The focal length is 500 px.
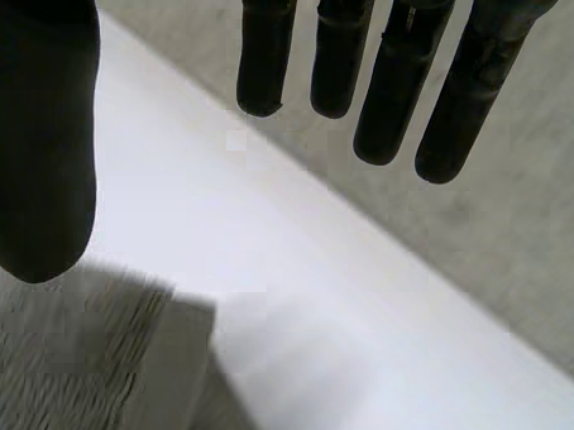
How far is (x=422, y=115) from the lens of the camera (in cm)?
58.6

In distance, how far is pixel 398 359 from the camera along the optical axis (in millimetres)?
369

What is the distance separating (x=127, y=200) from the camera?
1.157 feet

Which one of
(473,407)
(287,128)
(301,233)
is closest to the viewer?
(473,407)

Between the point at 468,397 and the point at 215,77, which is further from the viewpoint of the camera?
the point at 215,77

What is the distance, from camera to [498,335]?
0.533 metres

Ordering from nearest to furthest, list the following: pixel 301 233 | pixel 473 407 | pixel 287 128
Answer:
1. pixel 473 407
2. pixel 301 233
3. pixel 287 128

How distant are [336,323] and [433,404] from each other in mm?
85

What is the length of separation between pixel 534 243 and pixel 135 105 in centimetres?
45.0

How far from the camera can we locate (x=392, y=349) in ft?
1.240

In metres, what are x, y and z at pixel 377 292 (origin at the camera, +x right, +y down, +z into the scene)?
(0.081, 0.070, 0.453)

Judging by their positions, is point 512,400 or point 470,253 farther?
point 470,253

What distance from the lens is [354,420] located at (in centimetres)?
28.6

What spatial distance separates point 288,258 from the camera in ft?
1.355

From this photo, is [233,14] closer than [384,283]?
No

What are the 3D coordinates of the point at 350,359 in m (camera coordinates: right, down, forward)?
(0.043, 0.098, 0.338)

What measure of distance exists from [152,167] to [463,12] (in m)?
0.380

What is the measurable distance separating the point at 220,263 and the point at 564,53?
0.413 meters

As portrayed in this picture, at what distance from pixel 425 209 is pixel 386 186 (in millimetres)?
54

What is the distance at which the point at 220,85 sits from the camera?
0.715m

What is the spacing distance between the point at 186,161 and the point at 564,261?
1.327 feet

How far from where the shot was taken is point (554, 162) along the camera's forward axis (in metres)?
0.529

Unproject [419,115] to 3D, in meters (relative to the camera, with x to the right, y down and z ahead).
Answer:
(0.153, -0.115, 0.589)
